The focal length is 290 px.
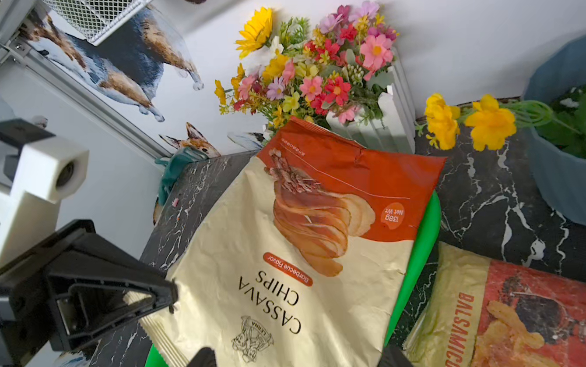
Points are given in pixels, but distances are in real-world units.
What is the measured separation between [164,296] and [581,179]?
13.04 inches

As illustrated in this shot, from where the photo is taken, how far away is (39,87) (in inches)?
26.14

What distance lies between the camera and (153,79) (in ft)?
2.05

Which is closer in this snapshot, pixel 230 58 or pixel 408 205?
pixel 408 205

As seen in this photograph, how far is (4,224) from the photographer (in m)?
0.19

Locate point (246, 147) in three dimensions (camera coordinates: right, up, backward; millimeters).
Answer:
(-115, 81, -738)

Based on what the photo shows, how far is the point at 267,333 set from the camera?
24.2 cm

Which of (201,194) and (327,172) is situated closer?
(327,172)

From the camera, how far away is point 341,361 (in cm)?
23.9

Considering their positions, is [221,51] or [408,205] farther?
[221,51]

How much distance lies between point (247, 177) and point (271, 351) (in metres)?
0.17

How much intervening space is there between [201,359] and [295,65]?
35.9cm

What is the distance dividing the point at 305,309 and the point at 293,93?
257 mm

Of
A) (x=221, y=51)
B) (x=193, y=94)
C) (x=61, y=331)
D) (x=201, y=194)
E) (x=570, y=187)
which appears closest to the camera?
(x=61, y=331)

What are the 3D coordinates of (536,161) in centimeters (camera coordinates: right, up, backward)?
(21.2, 1.7, -25.1)

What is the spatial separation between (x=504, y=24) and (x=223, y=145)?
0.60 meters

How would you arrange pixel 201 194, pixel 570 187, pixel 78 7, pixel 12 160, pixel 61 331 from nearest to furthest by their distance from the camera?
pixel 12 160 < pixel 61 331 < pixel 570 187 < pixel 78 7 < pixel 201 194

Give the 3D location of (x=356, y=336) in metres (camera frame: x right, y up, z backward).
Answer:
(0.056, -0.124, -0.251)

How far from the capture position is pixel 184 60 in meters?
0.56

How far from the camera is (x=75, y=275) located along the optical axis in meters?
0.21

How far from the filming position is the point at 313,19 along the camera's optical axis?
1.371 ft

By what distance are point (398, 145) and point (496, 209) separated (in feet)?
0.47

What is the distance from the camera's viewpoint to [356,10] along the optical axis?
0.36 m
